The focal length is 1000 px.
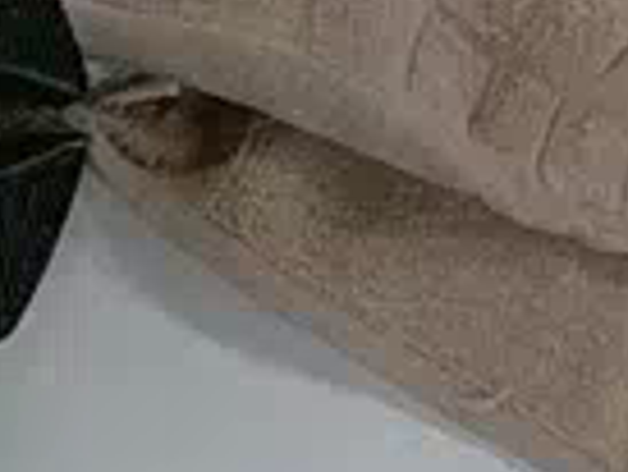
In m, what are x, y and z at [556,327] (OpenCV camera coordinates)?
(0.070, 0.026, 0.285)

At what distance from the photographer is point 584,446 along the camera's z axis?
289 millimetres

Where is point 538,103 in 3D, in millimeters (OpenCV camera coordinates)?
(64, -38, 275)

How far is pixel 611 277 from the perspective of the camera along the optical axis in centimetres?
29.3

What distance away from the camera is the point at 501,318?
27.9 centimetres

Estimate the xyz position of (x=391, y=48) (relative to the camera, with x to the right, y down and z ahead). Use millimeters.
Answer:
(20, -48, 248)

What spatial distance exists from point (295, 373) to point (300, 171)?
52 millimetres

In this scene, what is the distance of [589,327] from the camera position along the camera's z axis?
0.29 meters

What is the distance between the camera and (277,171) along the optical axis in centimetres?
25.0

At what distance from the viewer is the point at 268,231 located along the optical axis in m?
0.25

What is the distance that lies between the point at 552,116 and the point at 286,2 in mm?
87

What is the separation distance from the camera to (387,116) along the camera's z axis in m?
0.24

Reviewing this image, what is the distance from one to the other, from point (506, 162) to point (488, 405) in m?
0.07

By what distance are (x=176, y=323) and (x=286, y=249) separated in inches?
1.26

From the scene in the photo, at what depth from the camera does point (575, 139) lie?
279 millimetres

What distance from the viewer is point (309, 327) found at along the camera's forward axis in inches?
10.26
